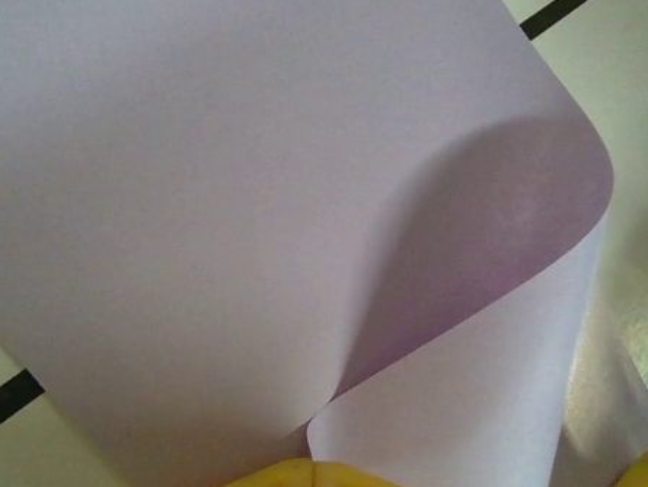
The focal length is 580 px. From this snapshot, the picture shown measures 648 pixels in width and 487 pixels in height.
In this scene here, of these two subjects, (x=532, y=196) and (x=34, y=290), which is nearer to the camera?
(x=34, y=290)

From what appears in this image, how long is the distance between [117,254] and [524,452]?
9.0 centimetres

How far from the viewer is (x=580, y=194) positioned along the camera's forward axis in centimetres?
12.5

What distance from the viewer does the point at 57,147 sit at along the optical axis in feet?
0.240

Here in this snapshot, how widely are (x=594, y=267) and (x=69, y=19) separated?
11.3 cm

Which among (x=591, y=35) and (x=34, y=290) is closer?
(x=34, y=290)

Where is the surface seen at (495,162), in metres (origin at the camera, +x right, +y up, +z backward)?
(0.033, 0.015, -0.113)

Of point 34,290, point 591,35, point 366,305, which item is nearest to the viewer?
point 34,290

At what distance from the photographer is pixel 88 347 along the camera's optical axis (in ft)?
0.247

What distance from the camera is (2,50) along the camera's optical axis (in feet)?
0.229

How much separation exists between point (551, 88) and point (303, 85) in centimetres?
5.7

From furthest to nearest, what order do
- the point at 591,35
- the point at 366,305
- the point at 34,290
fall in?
the point at 591,35 → the point at 366,305 → the point at 34,290

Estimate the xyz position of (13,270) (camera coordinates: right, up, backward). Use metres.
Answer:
(-0.039, -0.003, -0.071)

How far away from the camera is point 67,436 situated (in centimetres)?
7.4

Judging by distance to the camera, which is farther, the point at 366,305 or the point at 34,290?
the point at 366,305

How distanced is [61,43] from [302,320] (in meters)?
0.052

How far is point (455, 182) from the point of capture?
108 millimetres

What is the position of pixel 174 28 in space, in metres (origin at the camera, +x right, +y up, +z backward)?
(-0.021, 0.030, -0.081)

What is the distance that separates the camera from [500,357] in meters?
0.112

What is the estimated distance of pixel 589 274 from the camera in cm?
12.7

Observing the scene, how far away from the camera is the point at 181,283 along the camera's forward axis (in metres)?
0.082

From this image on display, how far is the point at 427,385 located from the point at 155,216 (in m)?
0.057

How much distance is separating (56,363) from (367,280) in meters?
0.050
